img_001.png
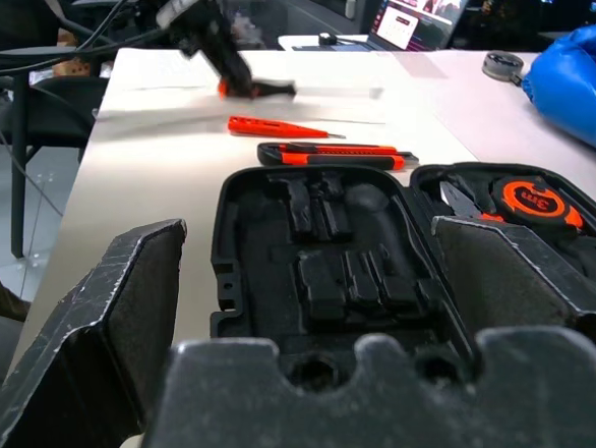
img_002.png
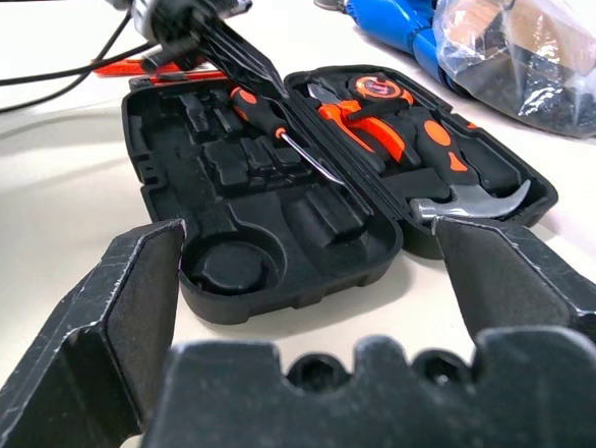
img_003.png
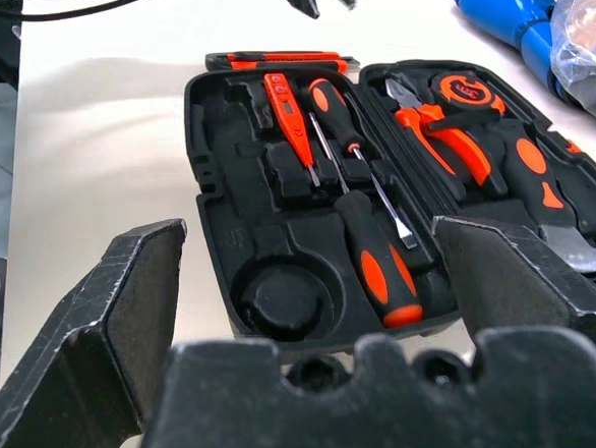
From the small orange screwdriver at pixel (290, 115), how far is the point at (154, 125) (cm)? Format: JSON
{"answer_cm": 11.1}

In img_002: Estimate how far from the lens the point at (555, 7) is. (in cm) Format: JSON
{"answer_cm": 43.5}

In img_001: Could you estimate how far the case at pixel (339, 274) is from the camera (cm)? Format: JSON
{"answer_cm": 26.0}

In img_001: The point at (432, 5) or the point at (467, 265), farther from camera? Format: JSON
{"answer": "point at (432, 5)"}

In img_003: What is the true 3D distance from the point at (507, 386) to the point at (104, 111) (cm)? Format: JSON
{"answer_cm": 34.7}

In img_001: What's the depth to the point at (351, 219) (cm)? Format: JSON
{"answer_cm": 30.4}

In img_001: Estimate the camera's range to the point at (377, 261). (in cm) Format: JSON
{"answer_cm": 26.9}

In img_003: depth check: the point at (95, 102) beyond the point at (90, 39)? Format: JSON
{"answer": false}

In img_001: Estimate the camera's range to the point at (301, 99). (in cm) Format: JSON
{"answer_cm": 50.7}

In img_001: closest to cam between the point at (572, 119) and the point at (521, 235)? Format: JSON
{"answer": "point at (521, 235)"}

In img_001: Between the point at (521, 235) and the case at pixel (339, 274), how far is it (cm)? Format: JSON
{"answer_cm": 19.0}

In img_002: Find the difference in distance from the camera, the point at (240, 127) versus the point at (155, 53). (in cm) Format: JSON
{"answer_cm": 5.1}

